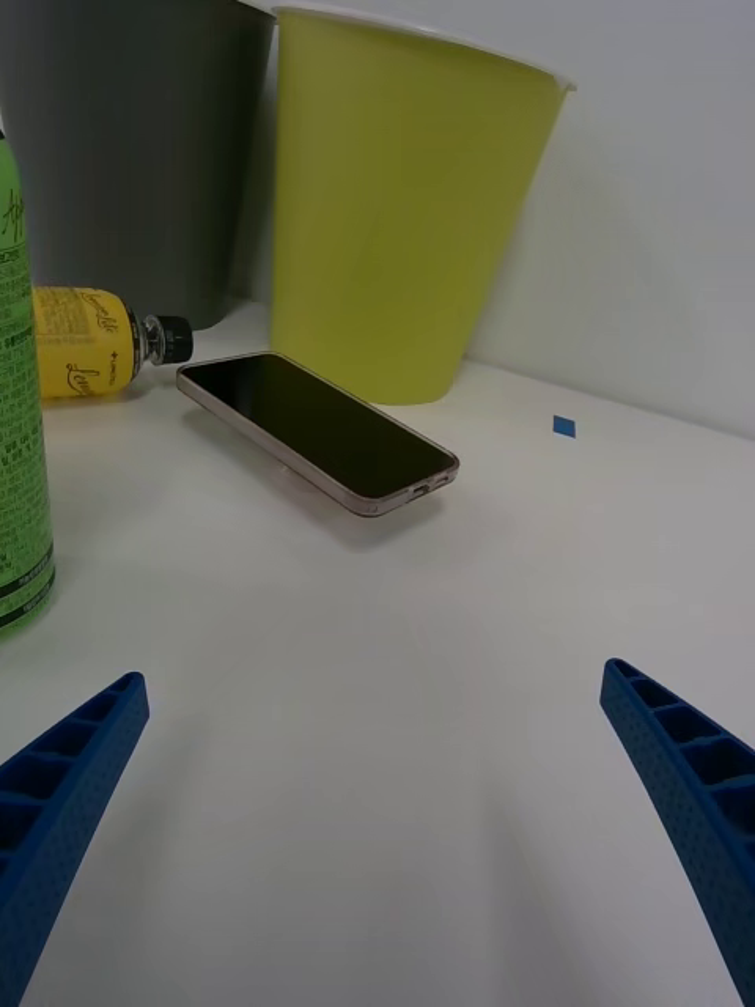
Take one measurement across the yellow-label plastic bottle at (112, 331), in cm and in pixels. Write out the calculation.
True size ≈ 5.7 cm
Edge pixels: (111, 294), (116, 390)
Size in the image = √((116 - 111)² + (390 - 294)²) = 96 px
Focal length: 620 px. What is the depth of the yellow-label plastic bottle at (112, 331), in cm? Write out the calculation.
Depth = focal length · true size / size in the image = 620 · 5.7 / 96 = 36.8 cm
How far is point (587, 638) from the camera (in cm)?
29.7
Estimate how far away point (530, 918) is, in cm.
18.3
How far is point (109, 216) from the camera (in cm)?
44.0
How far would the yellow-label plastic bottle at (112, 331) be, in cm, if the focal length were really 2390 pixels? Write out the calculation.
Depth = focal length · true size / size in the image = 2390 · 5.7 / 96 = 141.9 cm
